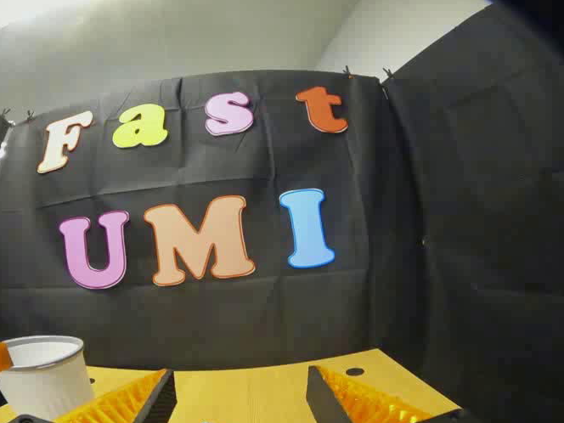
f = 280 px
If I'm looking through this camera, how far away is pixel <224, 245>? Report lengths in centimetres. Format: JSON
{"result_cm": 98.7}
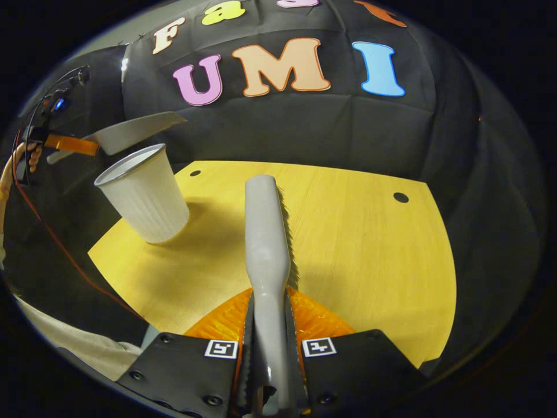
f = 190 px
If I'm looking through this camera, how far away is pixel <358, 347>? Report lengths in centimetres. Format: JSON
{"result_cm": 5.7}
